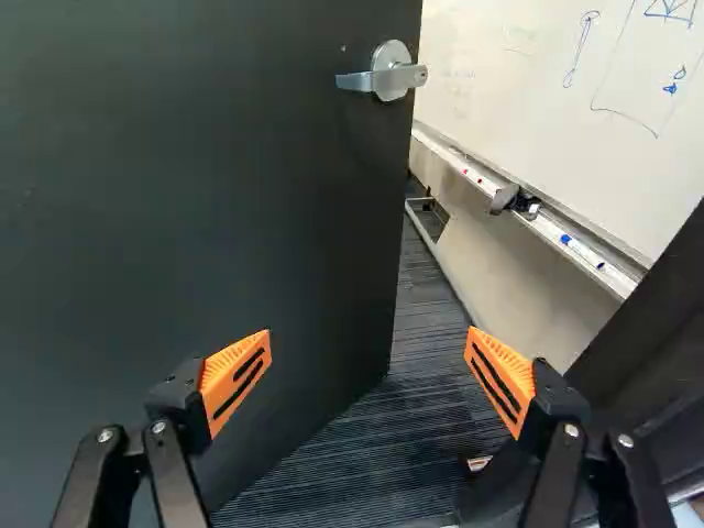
How far is the whiteboard at 550,76 to the door handle at 391,72? Reply in plain English. -> They're about 56.9 cm apart.
distance from pixel 382,415 to pixel 389,426? Reply in plain English. -> About 4.6 cm, straight-line.
Is the whiteboard at 550,76 nearer than 30 cm to the camera or not? (yes/no) -> no
